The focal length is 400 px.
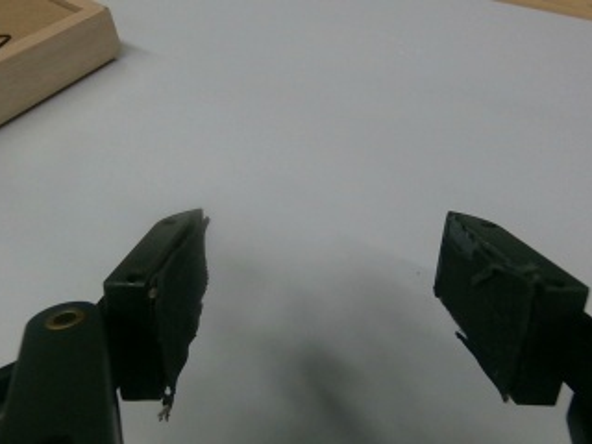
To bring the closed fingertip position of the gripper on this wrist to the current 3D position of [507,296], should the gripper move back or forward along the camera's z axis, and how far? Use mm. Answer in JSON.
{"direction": "back", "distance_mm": 40}

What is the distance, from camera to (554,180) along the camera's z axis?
18.8 cm

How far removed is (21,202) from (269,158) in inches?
4.30

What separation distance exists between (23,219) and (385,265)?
14.9 centimetres

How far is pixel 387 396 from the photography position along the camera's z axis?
0.420 feet

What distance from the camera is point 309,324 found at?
141 mm

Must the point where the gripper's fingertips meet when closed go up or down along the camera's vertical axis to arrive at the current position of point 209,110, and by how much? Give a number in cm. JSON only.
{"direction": "up", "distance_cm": 6.5}

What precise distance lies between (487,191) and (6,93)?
0.754 ft

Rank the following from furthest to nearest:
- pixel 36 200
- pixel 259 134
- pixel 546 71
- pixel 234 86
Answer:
pixel 546 71, pixel 234 86, pixel 259 134, pixel 36 200

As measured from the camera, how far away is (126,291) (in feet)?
0.215

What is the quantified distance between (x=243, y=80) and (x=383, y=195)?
10.7 cm

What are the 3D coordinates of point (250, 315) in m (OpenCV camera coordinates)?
(-0.016, 0.033, 0.142)

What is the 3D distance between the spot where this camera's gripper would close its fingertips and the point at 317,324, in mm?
41

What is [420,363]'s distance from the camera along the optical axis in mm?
135

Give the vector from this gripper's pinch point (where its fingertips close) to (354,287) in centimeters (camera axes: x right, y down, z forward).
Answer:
(1.7, 1.8, 3.8)

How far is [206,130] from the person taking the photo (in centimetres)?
19.8

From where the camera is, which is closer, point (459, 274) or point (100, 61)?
point (459, 274)

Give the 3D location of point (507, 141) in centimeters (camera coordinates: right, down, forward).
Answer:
(10.5, -4.0, 20.3)

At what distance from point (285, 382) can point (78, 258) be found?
0.302 ft

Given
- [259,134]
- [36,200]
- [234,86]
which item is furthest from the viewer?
[234,86]

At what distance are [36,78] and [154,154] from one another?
0.247 feet

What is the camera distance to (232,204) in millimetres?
172

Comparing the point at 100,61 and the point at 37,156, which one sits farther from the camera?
the point at 100,61

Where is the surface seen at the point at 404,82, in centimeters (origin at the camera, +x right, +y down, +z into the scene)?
(6.1, -7.9, 23.0)

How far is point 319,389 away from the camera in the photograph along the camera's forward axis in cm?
12.8

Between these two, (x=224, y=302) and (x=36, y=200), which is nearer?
(x=224, y=302)

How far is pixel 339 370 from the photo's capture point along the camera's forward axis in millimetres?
132
